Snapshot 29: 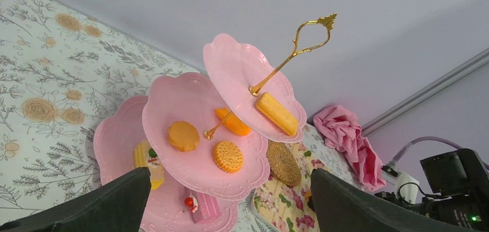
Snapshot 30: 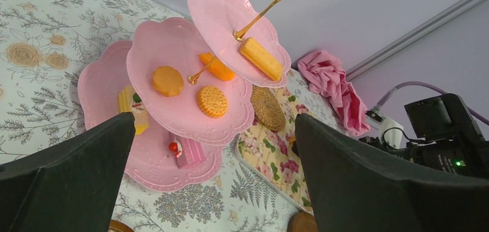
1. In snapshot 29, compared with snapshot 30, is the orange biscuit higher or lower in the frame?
lower
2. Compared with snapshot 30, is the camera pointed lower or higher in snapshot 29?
higher
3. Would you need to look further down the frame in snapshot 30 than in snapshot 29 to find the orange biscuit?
no
